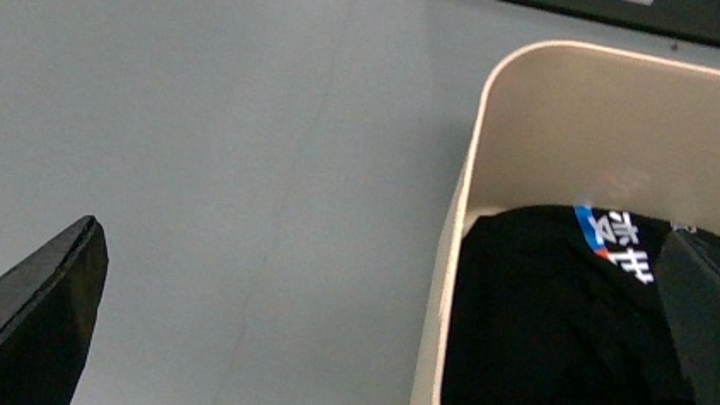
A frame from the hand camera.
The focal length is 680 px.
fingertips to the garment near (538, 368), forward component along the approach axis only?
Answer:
9.3 inches.
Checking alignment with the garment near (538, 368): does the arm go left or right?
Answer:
Right.
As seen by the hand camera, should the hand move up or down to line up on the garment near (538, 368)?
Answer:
Down.
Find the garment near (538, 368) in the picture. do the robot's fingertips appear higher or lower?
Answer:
Higher.
